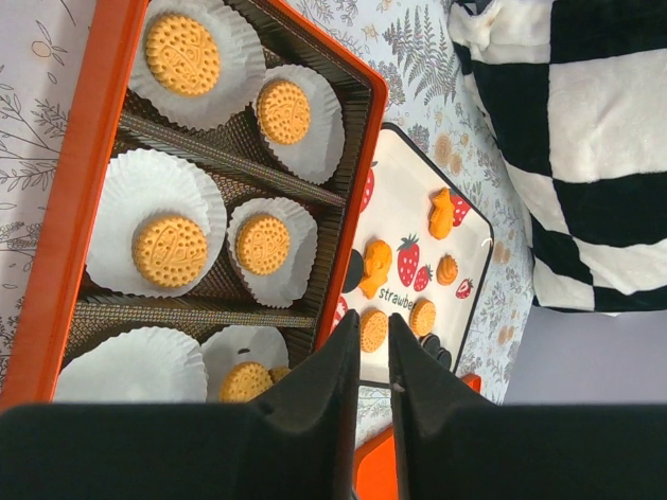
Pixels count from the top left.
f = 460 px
Input: Scanning the photo bottom row first and moving up, which gets encountered earlier, the white paper liner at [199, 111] or the round cookie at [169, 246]?
Output: the round cookie
Input: On which side of the white paper liner, right or left as the camera sees it, should a brace go so it doesn't tip when the gripper pushes it sideways?
Output: left
